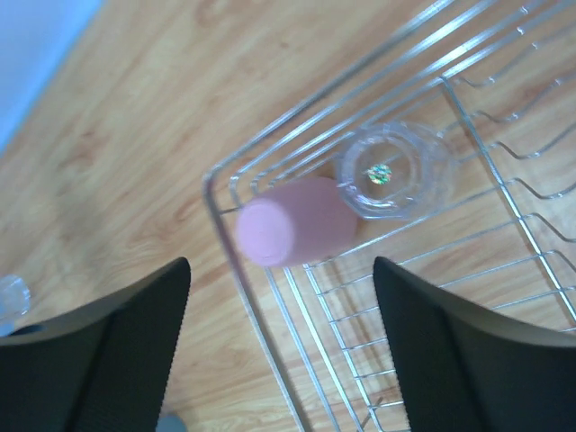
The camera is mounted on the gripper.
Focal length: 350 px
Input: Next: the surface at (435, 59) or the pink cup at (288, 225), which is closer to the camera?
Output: pink cup at (288, 225)
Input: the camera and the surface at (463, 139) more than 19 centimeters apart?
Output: Yes
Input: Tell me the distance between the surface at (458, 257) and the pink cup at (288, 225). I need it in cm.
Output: 17.4
